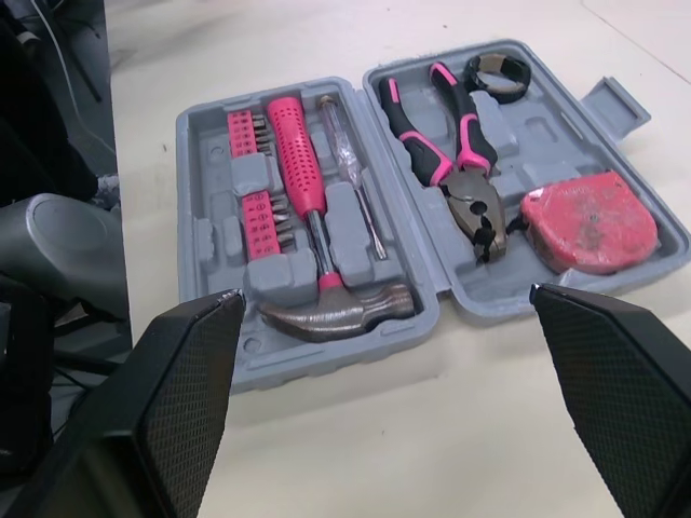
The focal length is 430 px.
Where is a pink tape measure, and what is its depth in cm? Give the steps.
Pixel: (588, 221)
Endpoints: (533, 245), (646, 207)
Size in the image = sqrt((646 - 533)^2 + (245 - 207)^2) = 119 px
Physical size: about 5.8 cm
Distance from the camera = focal length * physical size / size in the image = 430 * 5.8 / 119 = 21.0 cm
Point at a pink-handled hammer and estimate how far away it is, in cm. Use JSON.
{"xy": [314, 215], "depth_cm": 23.8}
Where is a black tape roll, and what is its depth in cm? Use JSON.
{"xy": [498, 75], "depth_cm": 29.9}
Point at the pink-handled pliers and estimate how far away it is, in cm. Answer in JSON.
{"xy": [474, 138], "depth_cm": 25.1}
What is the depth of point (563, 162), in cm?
24.0
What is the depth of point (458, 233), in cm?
22.1
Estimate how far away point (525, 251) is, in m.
0.219
